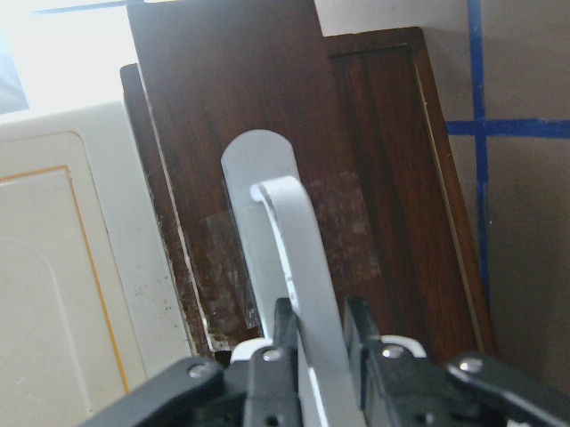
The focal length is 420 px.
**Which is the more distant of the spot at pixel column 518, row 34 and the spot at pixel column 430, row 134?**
The spot at pixel column 430, row 134.

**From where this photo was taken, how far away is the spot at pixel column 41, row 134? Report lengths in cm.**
~22.8 centimetres.

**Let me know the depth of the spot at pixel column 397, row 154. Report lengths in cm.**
~28.0 centimetres.

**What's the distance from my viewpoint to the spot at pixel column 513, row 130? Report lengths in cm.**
~23.9 centimetres.

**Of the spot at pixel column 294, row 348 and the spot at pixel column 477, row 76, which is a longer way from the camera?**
The spot at pixel column 477, row 76.

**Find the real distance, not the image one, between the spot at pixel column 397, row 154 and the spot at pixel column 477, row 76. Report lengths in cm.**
~6.7 centimetres.

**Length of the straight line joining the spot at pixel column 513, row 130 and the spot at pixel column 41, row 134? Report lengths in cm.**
~26.5 centimetres.

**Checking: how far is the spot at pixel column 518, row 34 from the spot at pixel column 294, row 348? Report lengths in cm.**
~20.6 centimetres.

